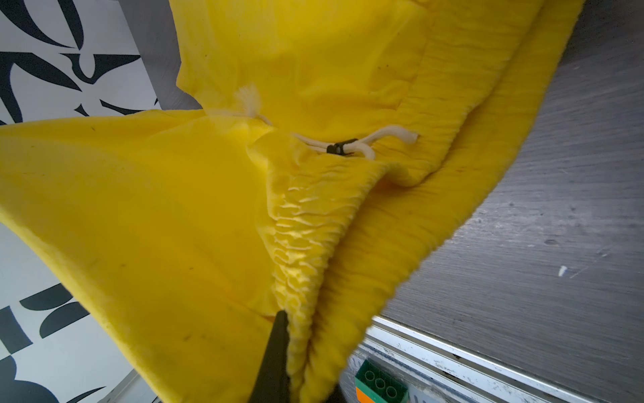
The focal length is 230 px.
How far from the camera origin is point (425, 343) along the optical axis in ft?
0.851

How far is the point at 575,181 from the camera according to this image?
0.443 ft

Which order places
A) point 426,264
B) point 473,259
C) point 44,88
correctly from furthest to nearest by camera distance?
point 44,88, point 426,264, point 473,259

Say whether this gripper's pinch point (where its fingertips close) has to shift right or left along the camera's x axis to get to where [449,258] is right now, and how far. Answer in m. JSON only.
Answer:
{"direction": "right", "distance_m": 0.129}

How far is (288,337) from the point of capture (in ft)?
0.252

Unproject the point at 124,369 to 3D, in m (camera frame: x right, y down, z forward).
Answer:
(-0.500, 0.420, 0.610)

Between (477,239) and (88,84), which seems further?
(88,84)

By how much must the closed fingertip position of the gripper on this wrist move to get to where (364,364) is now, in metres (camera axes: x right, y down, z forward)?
(0.087, 0.180, 0.252)

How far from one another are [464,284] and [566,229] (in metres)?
0.083

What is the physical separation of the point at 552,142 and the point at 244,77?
295 millimetres

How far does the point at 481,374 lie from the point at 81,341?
0.821 meters

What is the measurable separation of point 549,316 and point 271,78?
0.315 meters

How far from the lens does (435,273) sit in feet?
0.722

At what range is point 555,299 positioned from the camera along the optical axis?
16.1 cm

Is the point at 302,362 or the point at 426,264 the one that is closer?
the point at 302,362

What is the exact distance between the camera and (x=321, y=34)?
0.637ft

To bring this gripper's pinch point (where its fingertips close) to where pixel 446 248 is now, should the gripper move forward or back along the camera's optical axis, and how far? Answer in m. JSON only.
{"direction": "forward", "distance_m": 0.109}

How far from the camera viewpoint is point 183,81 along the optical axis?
1.265 ft

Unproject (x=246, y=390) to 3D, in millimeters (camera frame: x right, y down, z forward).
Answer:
(-28, 77, 99)

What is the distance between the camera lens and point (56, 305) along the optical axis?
542mm

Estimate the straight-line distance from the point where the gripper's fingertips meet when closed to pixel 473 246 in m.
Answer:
0.167

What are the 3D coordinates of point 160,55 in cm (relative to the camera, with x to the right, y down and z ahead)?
(-34.0, -31.8, 51.6)

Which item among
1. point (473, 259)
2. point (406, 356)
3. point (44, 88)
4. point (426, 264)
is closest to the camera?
point (473, 259)

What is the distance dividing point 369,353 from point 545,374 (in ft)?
0.668

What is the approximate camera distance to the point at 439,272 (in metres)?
0.217

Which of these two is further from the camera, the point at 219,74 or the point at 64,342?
the point at 64,342

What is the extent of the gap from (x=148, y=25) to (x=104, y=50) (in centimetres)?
21.0
